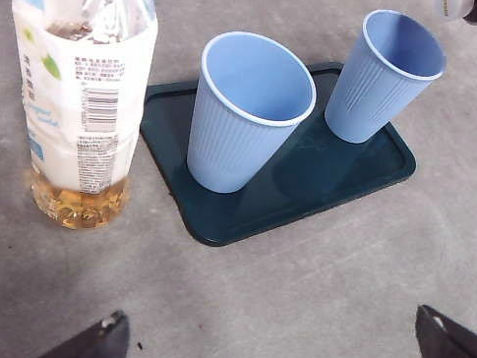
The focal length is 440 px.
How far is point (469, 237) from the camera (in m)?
0.464
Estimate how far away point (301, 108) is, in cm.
32.1
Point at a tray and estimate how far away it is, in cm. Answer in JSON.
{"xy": [318, 171], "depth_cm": 42.9}
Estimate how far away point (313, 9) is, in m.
0.563
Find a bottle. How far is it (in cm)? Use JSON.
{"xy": [86, 30], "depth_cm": 19.1}
